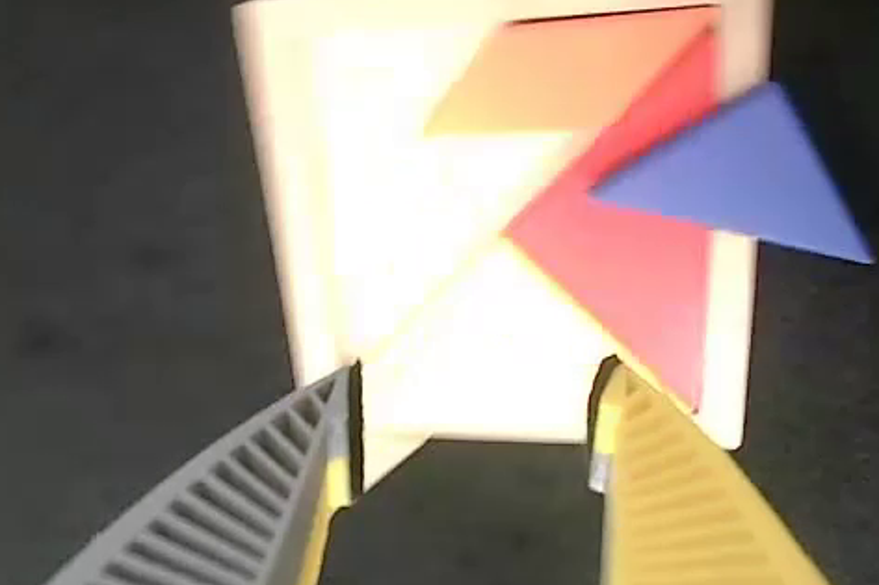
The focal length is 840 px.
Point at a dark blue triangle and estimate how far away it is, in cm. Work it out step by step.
Pixel: (744, 171)
Edge pixels: (731, 231), (765, 84)
Apparent size = √((765 - 731)² + (231 - 84)²) = 151 px
True size ≈ 3.5 cm
Distance = focal length × true size / apparent size = 840 × 3.5 / 151 = 19.5 cm
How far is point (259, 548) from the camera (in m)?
0.093
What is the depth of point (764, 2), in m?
0.194
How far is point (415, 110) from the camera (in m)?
0.223
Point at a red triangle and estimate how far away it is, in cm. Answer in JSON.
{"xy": [632, 266], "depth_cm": 22.1}
